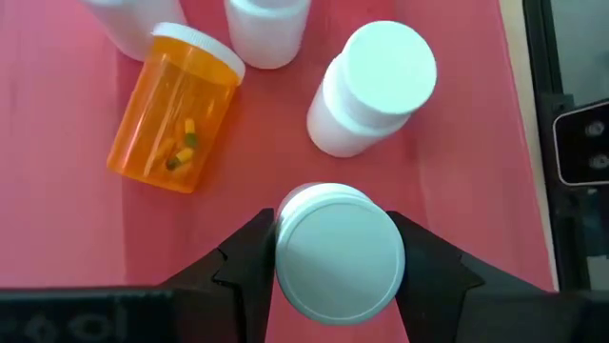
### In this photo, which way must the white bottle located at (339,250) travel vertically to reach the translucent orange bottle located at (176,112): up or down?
up

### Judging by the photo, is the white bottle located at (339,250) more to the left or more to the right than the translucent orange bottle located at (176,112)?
right

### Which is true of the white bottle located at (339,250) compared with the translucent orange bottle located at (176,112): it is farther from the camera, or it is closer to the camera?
closer

